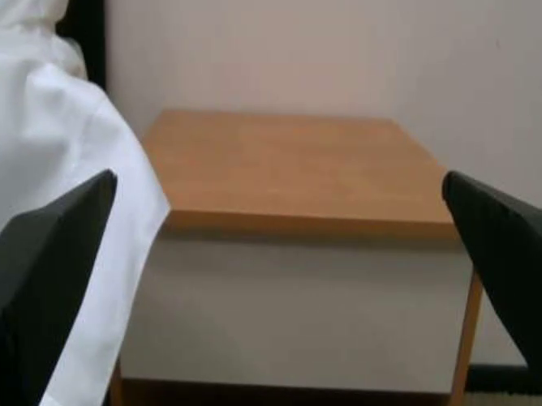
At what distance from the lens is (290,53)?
26.05 inches

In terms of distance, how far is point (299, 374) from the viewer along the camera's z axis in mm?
431

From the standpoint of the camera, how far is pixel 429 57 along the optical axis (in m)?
0.677

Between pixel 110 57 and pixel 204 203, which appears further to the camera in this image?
pixel 110 57

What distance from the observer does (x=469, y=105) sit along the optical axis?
0.703m

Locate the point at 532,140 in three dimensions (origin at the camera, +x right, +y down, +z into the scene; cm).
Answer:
(46.0, -8.4, 72.8)

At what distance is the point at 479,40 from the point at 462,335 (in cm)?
42.0

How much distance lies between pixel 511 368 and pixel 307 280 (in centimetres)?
67.5

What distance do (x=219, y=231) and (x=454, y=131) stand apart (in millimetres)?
513

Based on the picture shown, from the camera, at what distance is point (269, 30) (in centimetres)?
64.9

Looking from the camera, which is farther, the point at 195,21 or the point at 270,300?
the point at 195,21

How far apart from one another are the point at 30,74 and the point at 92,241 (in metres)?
0.071

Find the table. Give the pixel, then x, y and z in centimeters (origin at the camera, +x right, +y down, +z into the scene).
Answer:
[294,165], at (2.6, -3.4, 47.3)

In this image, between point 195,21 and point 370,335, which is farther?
point 195,21

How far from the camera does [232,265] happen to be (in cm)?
39.0

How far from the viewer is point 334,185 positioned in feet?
1.398

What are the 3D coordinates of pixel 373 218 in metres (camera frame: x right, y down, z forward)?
(0.091, 0.010, 0.366)

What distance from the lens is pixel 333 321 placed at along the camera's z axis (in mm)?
414
